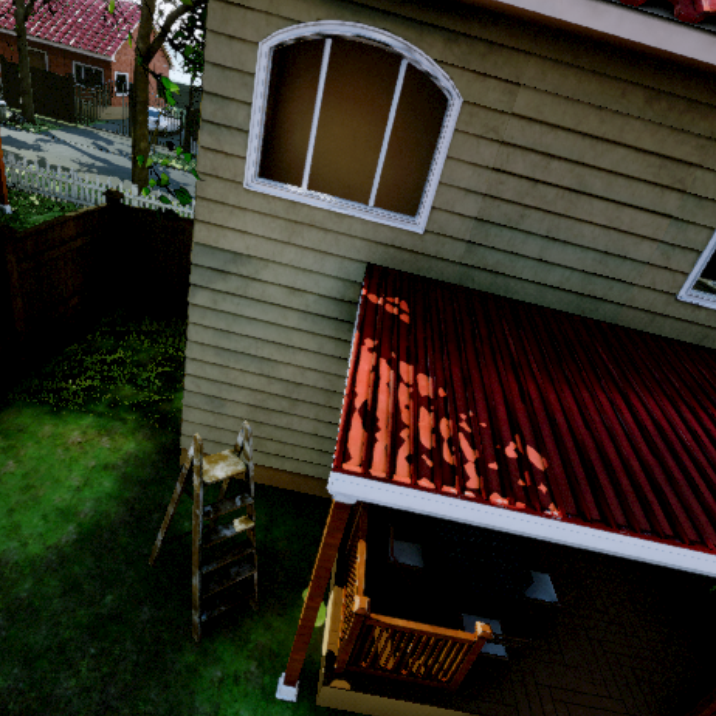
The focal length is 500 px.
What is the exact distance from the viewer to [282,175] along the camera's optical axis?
8.33 metres

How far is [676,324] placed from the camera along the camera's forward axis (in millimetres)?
5914

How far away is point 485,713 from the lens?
463 cm

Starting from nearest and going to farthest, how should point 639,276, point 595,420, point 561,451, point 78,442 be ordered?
point 561,451
point 595,420
point 639,276
point 78,442

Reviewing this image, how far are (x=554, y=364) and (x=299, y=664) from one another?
3765 mm

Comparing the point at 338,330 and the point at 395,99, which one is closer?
the point at 395,99

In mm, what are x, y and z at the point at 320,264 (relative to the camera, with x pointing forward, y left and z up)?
(5824, 437, 1056)

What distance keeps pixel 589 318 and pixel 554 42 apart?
283 cm

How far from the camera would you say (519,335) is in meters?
5.21

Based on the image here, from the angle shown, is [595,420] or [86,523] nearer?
[595,420]

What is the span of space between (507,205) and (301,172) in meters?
4.02

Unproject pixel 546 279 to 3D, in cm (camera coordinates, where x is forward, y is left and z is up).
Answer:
(576, -215, 87)

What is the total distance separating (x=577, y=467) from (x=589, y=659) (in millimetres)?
3370

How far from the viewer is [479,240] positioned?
5.61 meters

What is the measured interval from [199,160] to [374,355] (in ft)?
9.76

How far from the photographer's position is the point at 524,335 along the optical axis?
5204mm

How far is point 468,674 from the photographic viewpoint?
195 inches

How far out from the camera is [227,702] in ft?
14.8

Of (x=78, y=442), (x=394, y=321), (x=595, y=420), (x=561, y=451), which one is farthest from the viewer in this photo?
(x=78, y=442)

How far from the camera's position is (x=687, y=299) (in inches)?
227

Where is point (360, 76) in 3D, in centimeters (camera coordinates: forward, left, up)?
(769, -3, 410)

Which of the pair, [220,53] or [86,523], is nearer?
[220,53]

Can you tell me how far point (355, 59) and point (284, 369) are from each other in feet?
15.4
